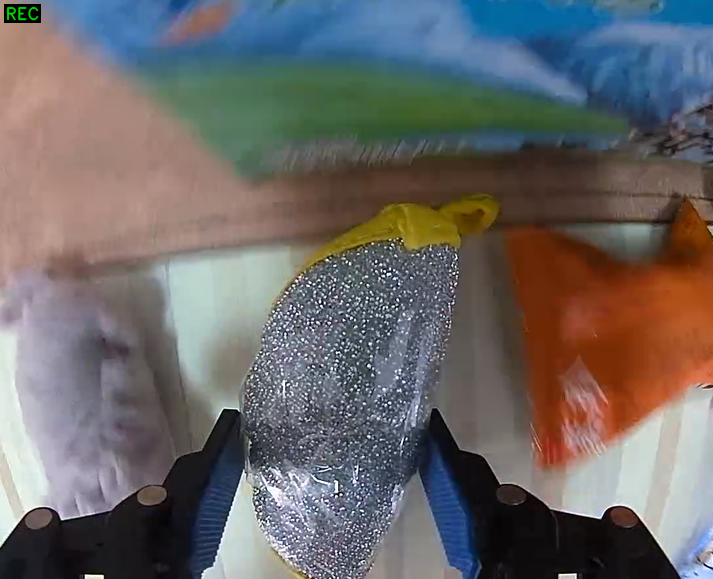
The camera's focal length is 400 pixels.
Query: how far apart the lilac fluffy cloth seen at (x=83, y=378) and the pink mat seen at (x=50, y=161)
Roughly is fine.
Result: 4 inches
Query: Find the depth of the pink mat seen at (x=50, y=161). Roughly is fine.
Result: 5 inches
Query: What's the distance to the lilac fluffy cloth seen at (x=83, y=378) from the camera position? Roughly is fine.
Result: 4 inches
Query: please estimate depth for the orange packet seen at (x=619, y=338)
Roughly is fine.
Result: 4 inches
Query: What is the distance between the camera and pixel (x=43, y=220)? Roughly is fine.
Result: 5 inches
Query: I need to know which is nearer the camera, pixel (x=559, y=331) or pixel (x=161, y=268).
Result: pixel (x=559, y=331)
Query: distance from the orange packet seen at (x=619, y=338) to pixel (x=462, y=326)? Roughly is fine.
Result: 2 inches
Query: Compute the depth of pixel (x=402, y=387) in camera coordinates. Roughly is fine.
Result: 4 inches
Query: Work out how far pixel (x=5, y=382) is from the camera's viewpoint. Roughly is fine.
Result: 5 inches
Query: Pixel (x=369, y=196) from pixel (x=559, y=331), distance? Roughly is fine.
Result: 3 inches
